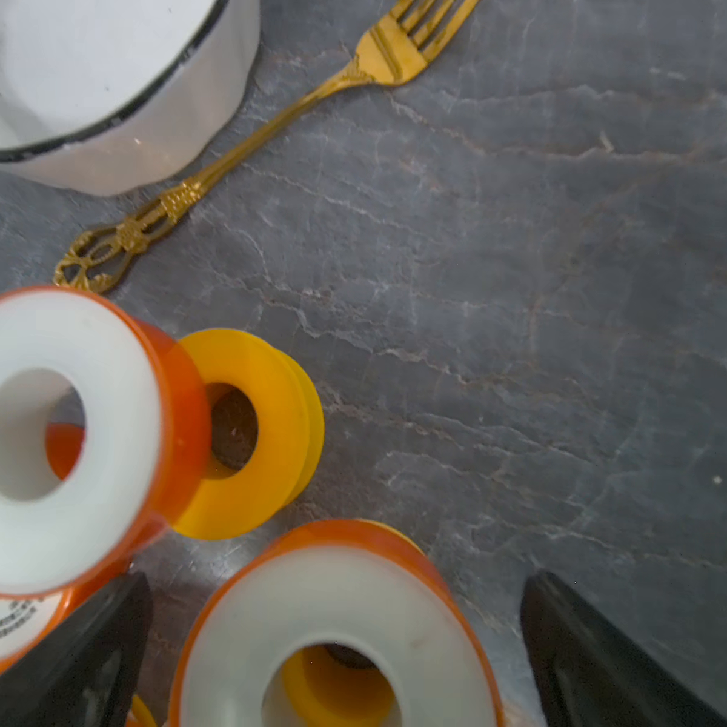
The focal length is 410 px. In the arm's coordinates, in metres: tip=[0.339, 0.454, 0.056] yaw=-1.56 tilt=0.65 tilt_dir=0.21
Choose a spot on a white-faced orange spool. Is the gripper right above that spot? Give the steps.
White-faced orange spool: at (332, 628)
Going straight down, the gripper lands at: (337, 593)
Gap right in the image ≈ -0.001 m
Gap up in the image ≈ -0.007 m
Image right, in the arm's axes = (cos(yaw), sin(yaw)) = (cos(-1.56), sin(-1.56)) = (0.011, -1.000)
Image up, in the arm's axes = (-sin(yaw), cos(yaw)) = (1.000, 0.011)
Move = gap right × image right + gap up × image up = -0.001 × (0.011, -1.000) + (-0.007) × (1.000, 0.011) = (-0.007, 0.001) m
New position = tip + move = (0.339, 0.454) + (-0.007, 0.001) = (0.332, 0.455) m
Distance to move = √((-0.007)² + 0.001²) = 0.007 m
Lined up (within 0.02 m)? 0.007 < 0.02, so yes
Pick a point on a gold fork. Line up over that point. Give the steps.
Gold fork: at (388, 53)
Going straight down, the gripper lands at: (337, 593)
Gap right in the image ≈ 0.013 m
Gap up in the image ≈ 0.166 m
Image right, in the arm's axes = (cos(yaw), sin(yaw)) = (cos(-1.56), sin(-1.56)) = (0.011, -1.000)
Image up, in the arm's axes = (-sin(yaw), cos(yaw)) = (1.000, 0.011)
Move = gap right × image right + gap up × image up = 0.013 × (0.011, -1.000) + 0.166 × (1.000, 0.011) = (0.166, -0.011) m
New position = tip + move = (0.339, 0.454) + (0.166, -0.011) = (0.505, 0.443) m
Distance to move = √(0.166² + (-0.011)²) = 0.166 m
Lined up to begin with (within 0.02 m)? 0.166 ≥ 0.02, so no
